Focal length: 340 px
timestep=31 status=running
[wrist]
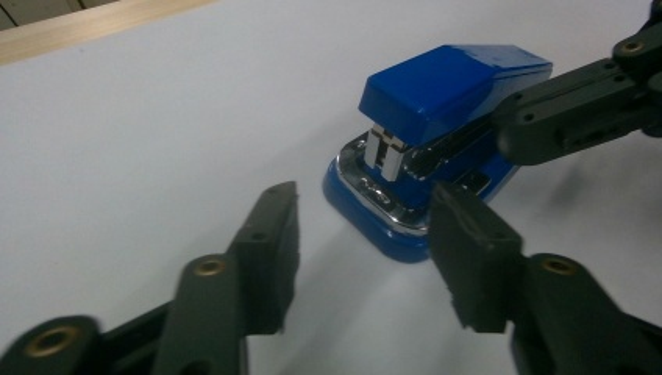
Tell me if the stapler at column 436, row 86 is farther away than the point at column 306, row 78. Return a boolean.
false

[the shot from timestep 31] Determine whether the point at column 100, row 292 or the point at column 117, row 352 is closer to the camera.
the point at column 117, row 352

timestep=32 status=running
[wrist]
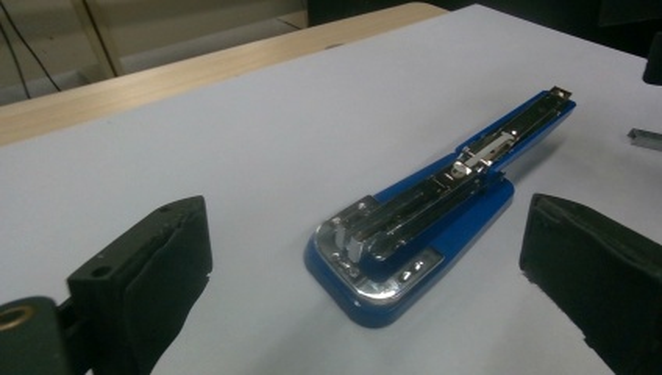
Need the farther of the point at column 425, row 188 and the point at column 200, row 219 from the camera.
the point at column 425, row 188

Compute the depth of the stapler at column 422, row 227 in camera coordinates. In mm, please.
164 mm

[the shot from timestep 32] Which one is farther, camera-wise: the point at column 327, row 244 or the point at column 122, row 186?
the point at column 122, row 186

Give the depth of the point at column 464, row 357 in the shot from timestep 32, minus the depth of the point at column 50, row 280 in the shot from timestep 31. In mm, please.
26 mm

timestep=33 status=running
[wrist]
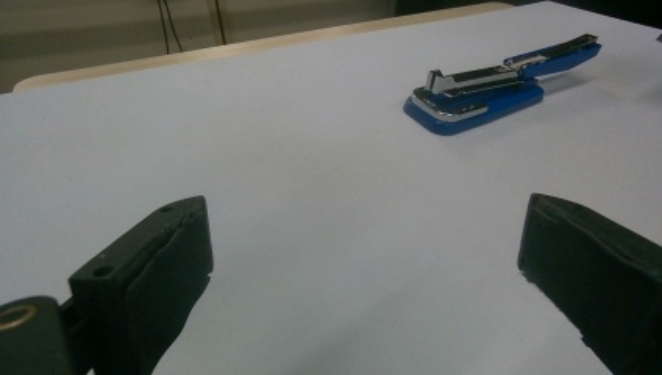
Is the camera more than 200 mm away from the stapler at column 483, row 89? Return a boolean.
true

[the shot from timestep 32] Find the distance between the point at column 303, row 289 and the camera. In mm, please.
164 mm

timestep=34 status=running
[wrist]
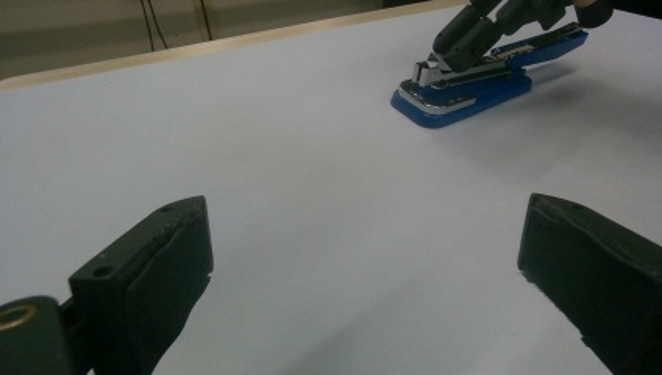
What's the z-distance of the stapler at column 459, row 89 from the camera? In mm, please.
279 mm

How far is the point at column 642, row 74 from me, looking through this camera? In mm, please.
345 mm

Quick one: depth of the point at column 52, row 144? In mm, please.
252 mm

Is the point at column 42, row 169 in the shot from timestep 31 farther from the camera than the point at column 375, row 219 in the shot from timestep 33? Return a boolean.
false

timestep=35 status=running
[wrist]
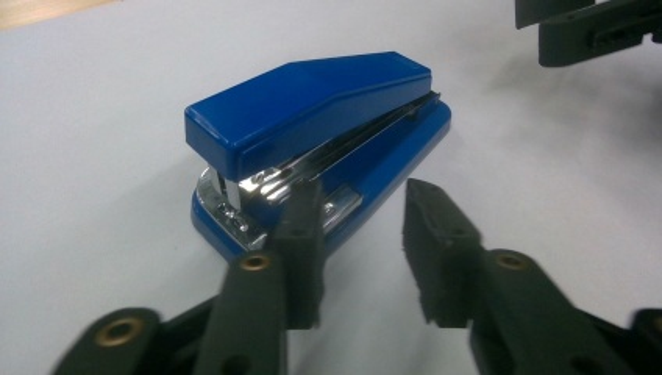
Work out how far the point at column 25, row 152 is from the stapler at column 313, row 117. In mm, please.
140 mm

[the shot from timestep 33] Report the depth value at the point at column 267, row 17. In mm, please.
1450 mm

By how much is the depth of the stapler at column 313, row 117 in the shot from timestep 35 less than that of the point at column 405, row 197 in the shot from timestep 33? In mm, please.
119 mm

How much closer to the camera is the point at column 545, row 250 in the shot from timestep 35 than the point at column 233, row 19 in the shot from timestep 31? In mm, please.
100 mm

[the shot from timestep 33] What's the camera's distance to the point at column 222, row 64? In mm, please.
367 mm

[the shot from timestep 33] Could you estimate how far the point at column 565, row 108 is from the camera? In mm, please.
311 mm

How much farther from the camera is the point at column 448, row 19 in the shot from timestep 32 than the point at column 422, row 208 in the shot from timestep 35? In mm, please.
347 mm

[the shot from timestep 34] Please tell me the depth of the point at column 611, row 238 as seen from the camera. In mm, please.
70 mm

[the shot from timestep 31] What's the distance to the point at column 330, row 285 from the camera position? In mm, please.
124 mm

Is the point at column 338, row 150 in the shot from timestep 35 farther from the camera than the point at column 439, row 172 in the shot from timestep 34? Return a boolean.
false

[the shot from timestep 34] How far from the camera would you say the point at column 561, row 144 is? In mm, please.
256 mm

